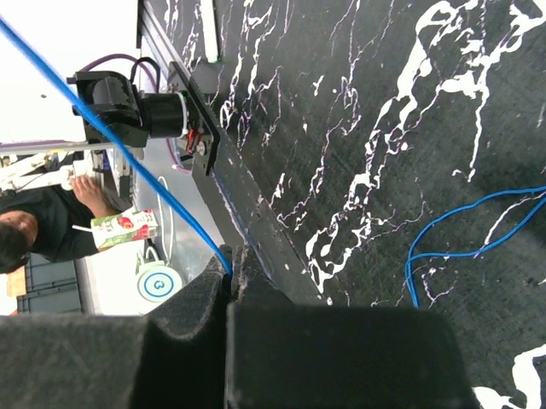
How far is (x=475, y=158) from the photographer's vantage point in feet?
0.61

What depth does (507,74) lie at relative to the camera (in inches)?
6.62

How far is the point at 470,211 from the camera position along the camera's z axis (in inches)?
7.51

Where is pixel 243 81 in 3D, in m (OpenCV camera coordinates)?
(-0.030, -0.126, 0.379)

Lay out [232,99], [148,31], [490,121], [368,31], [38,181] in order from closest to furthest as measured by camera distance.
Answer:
[490,121] < [368,31] < [232,99] < [148,31] < [38,181]

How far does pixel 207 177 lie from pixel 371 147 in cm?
30.3

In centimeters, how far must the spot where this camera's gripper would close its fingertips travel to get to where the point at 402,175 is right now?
12.5

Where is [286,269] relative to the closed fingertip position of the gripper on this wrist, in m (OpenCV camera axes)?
(0.028, 0.044, 0.209)

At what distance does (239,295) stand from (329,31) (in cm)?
22.7

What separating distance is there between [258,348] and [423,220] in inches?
8.01

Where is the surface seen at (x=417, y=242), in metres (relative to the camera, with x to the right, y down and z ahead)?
(0.085, 0.022, 0.221)

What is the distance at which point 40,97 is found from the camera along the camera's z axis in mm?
405

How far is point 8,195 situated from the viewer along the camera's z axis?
4.524ft

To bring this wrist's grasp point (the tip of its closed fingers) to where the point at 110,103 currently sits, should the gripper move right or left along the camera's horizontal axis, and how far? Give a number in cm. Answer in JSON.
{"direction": "left", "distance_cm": 17.6}

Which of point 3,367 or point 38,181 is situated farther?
point 38,181

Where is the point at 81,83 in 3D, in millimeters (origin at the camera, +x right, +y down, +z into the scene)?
(-229, -144, 430)

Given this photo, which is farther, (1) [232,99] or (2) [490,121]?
(1) [232,99]

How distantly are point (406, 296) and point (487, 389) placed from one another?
62 millimetres

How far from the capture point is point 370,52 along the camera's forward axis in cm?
23.2

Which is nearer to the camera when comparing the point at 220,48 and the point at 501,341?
the point at 501,341

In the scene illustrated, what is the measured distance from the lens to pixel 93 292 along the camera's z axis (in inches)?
84.70

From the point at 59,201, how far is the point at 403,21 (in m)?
1.62

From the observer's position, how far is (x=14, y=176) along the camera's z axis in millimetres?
1283

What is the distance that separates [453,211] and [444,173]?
0.02m

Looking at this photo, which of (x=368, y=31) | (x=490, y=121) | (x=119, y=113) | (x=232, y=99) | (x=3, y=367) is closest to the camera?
(x=3, y=367)

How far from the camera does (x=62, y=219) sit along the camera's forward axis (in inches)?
58.38

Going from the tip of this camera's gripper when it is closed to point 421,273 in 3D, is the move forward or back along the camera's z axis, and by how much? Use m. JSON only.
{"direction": "forward", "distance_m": 0.073}
